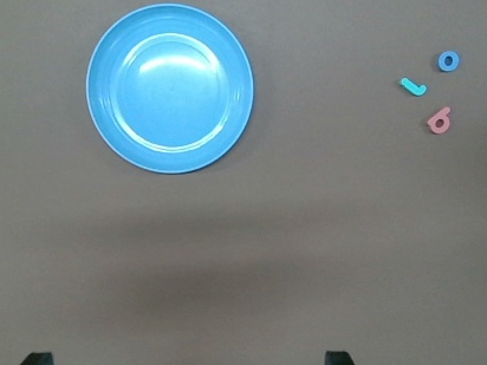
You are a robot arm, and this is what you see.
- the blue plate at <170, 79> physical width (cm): 19.8
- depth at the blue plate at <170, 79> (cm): 56.1
